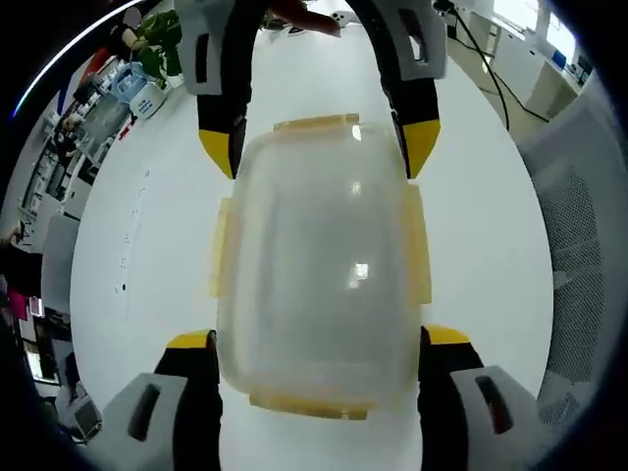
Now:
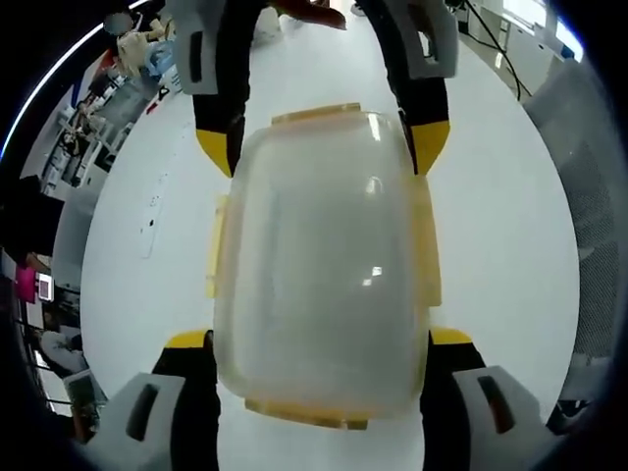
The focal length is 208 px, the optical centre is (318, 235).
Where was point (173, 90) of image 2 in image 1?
[141, 117]
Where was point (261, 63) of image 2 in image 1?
hidden
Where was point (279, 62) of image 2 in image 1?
hidden
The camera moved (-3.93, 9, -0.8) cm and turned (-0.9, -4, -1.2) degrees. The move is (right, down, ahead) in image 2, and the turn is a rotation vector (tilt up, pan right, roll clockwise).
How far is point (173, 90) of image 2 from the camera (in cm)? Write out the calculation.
Match in image 1: (141, 117)
Lens distortion: too large to triangulate
Depth ~ 41.4 cm
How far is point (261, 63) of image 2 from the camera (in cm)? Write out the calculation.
Match in image 1: hidden, so can't triangulate
Depth ~ 31.7 cm
